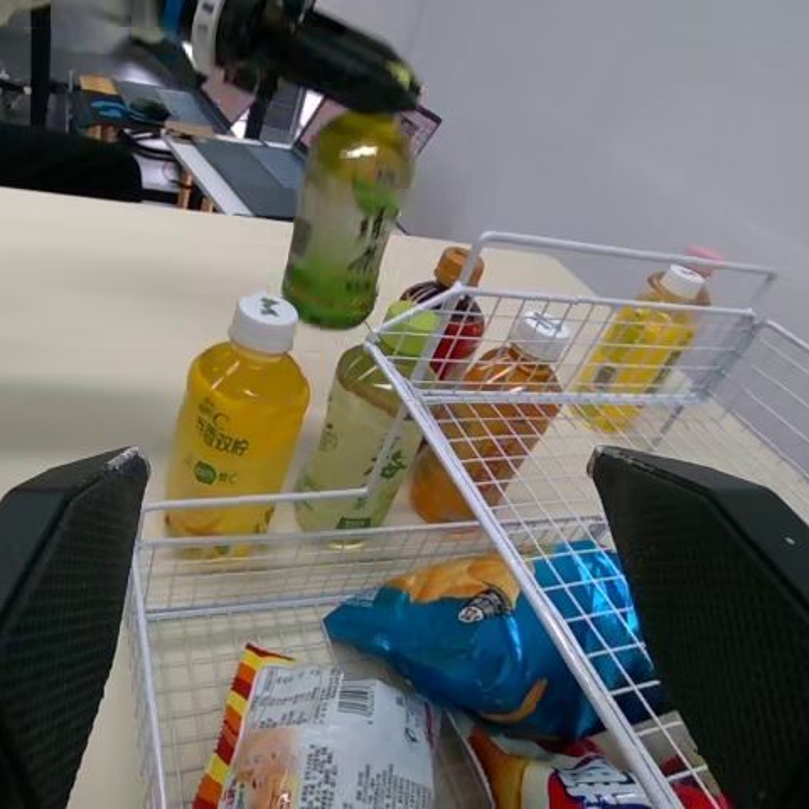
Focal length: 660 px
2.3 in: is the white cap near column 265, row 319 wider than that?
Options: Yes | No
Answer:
No
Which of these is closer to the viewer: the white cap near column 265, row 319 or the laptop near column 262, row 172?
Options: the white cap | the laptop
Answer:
the white cap
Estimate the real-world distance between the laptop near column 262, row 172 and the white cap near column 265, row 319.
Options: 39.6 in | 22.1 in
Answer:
39.6 in
